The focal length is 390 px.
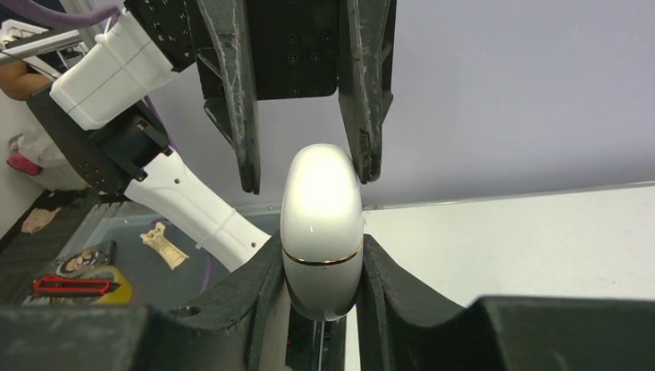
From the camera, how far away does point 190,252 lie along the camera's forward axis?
0.76m

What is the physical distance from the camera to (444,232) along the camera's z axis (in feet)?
2.25

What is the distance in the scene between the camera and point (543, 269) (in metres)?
0.59

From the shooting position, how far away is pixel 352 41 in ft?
0.41

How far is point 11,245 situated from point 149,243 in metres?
2.10

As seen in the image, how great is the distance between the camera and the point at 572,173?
0.74 m

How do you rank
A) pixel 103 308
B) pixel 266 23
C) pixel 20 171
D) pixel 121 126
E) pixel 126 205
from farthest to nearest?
pixel 20 171 > pixel 126 205 > pixel 121 126 > pixel 266 23 > pixel 103 308

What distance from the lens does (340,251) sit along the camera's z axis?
0.10m

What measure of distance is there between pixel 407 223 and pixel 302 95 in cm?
57.2

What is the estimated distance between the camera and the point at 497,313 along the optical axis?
0.108ft

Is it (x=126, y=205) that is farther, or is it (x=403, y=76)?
(x=126, y=205)

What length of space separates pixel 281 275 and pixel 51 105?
1.285 ft

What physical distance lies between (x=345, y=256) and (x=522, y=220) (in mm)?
666

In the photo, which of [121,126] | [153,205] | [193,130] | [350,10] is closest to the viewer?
[350,10]

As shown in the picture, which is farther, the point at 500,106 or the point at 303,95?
the point at 500,106

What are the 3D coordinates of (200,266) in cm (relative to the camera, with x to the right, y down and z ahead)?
(-23.9, 15.4, 73.0)

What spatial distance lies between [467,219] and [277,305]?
2.176 ft

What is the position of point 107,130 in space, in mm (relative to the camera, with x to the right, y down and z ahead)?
(-235, -59, 416)

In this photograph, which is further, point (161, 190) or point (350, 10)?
point (161, 190)

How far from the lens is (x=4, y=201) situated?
2.28 m

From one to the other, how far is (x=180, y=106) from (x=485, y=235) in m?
0.58

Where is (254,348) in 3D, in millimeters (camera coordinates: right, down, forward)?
(-13, 28, 66)

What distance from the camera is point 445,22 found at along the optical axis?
575 millimetres
